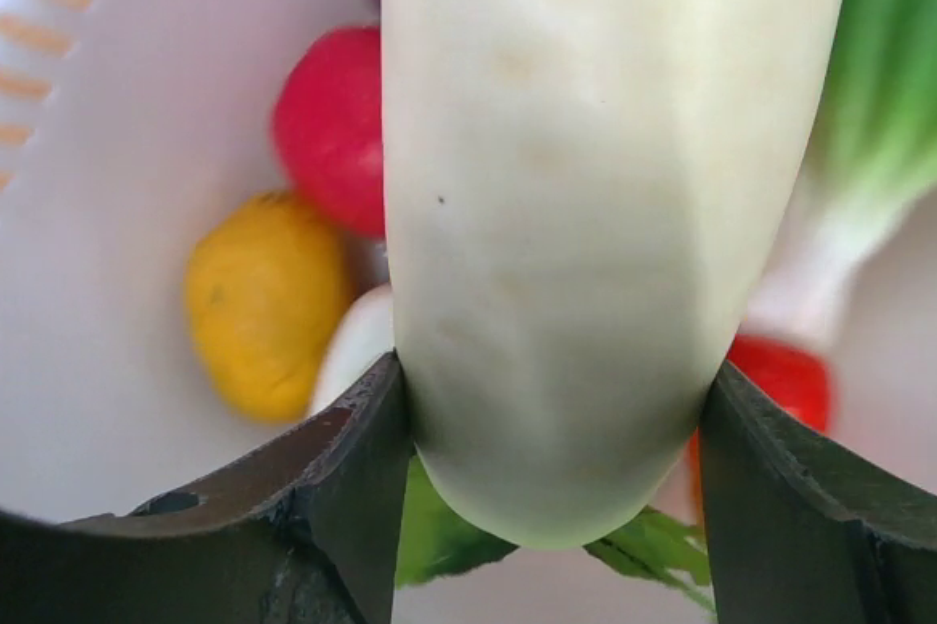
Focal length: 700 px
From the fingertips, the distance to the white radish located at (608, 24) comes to 0.083 m.
